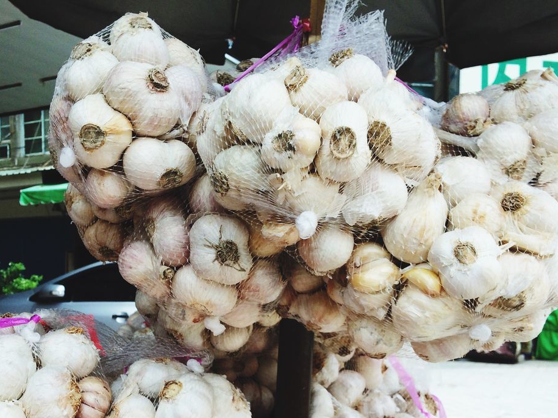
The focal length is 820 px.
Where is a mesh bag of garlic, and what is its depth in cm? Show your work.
Pixel: (124, 125)
Endpoints: (94, 253), (146, 14)
Span in the image = sqrt((146 - 94)**2 + (253 - 14)**2) = 245 px
Real span ~ 23.3 cm
Distance = focal length * real span / span in the image = 820 * 23.3 / 245 = 78.0 cm
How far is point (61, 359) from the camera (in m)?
0.84
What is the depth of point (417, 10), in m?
1.11
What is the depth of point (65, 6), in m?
1.05
